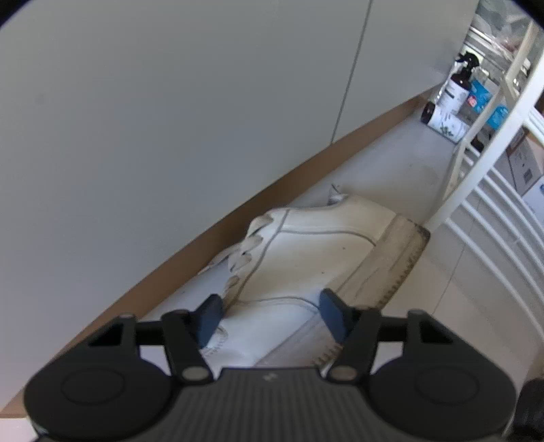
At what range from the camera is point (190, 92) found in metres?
0.10

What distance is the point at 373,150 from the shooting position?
1.150 feet

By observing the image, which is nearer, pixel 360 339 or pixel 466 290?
pixel 360 339

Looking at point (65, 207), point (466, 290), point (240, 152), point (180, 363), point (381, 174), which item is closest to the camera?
point (180, 363)

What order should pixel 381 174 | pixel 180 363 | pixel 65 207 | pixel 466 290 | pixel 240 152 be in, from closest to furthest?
1. pixel 180 363
2. pixel 65 207
3. pixel 240 152
4. pixel 466 290
5. pixel 381 174

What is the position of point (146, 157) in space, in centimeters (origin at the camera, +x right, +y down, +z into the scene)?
(-6.1, -4.1, 10.9)

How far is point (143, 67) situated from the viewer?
2.85 inches

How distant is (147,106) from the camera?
0.09m

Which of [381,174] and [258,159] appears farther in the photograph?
[381,174]

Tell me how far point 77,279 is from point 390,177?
374mm

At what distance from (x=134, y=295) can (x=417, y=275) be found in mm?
301

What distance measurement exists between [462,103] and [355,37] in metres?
0.44

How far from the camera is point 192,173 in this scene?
13.8cm

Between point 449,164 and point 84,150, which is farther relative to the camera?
point 449,164

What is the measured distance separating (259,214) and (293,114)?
5.01 inches

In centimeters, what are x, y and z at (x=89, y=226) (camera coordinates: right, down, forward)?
(-9.5, -0.7, 10.7)

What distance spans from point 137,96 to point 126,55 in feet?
0.07

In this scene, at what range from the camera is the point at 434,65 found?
26.9cm

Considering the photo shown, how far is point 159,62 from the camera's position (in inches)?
2.96

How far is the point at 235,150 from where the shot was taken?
5.87 inches

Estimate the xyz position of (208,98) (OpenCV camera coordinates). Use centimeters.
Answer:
(-3.1, -7.0, 10.9)

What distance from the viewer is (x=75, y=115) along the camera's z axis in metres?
0.07

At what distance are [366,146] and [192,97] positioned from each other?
0.32m
